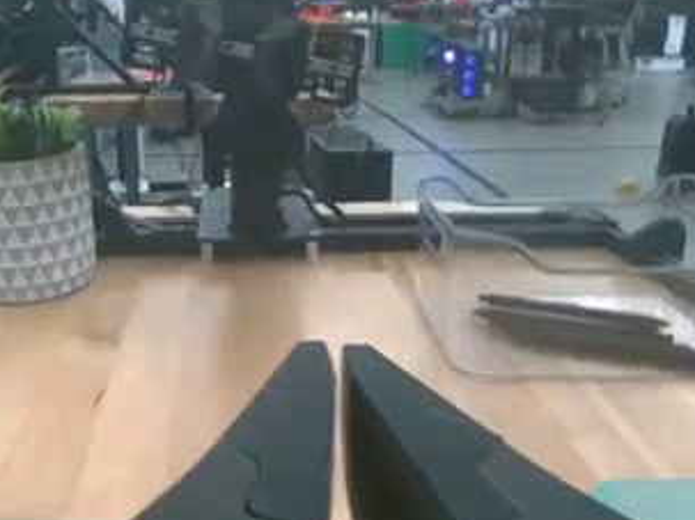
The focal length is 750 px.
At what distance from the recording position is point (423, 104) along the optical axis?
17.110 ft

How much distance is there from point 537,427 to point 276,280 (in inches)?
11.75

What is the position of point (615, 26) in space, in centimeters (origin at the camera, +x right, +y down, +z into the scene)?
(171.1, -151.4, 506.8)

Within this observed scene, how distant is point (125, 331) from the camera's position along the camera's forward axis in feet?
1.869

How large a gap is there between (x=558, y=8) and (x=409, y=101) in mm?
1111

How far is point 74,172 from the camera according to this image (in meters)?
0.618

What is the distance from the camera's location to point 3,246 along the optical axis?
1.941 feet

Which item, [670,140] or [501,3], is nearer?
[670,140]

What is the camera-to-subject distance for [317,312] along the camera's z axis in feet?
2.045

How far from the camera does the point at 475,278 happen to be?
1.858 ft

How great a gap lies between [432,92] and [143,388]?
4950mm

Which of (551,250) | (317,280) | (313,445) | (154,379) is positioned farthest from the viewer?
(551,250)

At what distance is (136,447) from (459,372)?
0.232m

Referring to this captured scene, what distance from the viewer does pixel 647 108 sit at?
5067 millimetres

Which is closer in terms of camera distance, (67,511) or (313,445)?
(313,445)

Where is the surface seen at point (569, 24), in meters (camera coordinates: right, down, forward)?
(1.428, -1.543, 5.081)

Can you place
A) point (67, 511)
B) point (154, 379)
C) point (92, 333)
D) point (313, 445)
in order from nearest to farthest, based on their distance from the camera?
point (313, 445)
point (67, 511)
point (154, 379)
point (92, 333)

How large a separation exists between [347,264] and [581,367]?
0.871ft

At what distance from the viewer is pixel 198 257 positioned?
0.744m

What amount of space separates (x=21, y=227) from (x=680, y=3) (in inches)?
206.75

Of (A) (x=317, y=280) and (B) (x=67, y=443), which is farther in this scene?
(A) (x=317, y=280)

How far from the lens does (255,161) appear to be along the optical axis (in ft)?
2.437

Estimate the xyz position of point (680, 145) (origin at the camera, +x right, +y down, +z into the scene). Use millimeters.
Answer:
(1729, -603, 4158)
